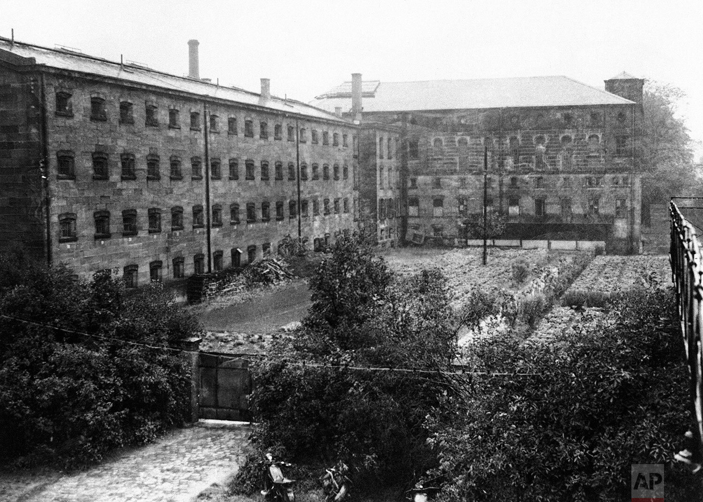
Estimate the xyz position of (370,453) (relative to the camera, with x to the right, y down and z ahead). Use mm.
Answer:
(396, 4219, 14547)

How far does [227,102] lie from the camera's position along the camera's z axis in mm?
33688

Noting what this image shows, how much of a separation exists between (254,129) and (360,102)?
790 inches

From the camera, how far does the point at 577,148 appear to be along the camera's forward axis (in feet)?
173

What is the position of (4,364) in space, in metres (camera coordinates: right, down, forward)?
(-8.13, 2.66, 16.36)

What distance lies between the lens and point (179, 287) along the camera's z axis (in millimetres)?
30328

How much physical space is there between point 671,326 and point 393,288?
721 centimetres

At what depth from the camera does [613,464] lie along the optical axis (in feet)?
35.1

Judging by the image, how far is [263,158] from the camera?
123ft

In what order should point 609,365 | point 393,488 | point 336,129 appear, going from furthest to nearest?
1. point 336,129
2. point 393,488
3. point 609,365

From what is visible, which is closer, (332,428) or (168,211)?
(332,428)

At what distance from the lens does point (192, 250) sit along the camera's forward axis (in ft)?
103

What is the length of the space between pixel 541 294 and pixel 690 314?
22.3 m

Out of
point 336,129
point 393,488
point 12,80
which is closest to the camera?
point 393,488

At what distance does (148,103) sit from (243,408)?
611 inches

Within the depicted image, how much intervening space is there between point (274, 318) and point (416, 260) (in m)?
19.6

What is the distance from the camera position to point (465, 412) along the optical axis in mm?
13914

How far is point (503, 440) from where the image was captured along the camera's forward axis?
11.9 metres

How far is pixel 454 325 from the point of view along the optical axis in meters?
22.2

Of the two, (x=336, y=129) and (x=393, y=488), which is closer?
(x=393, y=488)

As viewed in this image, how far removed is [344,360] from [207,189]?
1920 centimetres

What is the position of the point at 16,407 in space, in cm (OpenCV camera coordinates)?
(-762, 355, 1588)
